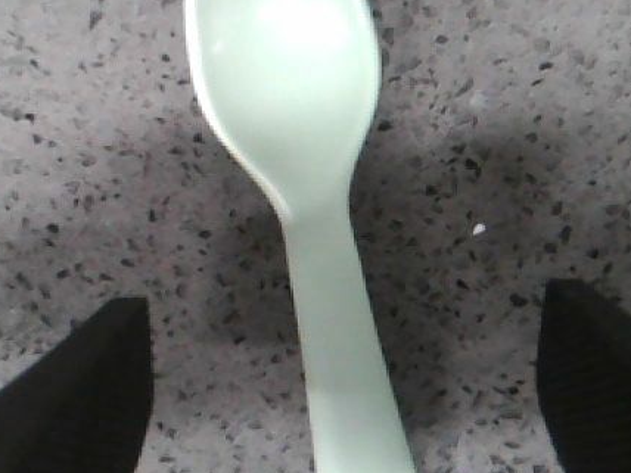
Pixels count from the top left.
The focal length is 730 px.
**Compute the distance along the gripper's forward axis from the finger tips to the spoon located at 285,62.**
Looks like 27 mm.

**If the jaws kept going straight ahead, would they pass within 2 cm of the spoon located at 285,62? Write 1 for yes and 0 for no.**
0

